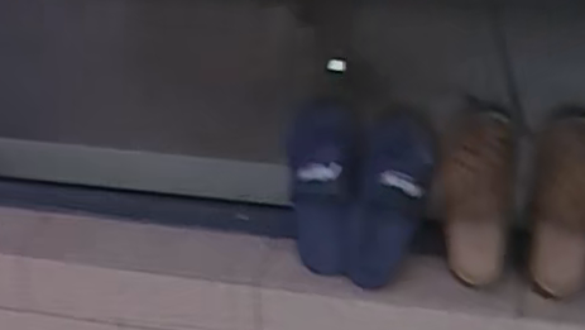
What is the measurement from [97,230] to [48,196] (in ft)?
0.439

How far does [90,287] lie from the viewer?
1.410 meters

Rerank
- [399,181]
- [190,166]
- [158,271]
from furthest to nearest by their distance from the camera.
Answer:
[190,166], [158,271], [399,181]

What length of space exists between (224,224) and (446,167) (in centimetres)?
42.5

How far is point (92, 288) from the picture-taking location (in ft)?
4.630

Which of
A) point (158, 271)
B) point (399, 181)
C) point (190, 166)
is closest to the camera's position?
point (399, 181)

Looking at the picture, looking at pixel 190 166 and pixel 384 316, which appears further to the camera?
pixel 190 166

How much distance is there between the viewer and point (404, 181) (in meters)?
1.219

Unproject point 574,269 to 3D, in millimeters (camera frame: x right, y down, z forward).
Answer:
(423, 157, 1224)

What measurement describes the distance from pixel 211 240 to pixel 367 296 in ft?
0.994

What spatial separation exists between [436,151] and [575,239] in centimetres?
24.6

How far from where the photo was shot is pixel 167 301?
1.393 m

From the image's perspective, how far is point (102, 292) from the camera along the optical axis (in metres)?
1.414

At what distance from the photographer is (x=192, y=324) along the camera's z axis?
55.58 inches

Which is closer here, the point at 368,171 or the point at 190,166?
the point at 368,171

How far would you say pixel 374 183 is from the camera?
124.0cm

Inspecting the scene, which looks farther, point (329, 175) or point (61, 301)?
point (61, 301)

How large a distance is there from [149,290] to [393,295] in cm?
40.6

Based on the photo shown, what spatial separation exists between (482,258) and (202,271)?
45.5 centimetres

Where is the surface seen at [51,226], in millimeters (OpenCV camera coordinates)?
(-421, 108, 1462)

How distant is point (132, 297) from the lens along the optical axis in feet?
4.604

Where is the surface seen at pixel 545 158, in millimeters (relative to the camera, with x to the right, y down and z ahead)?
(375, -10, 1215)

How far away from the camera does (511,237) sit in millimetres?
1256
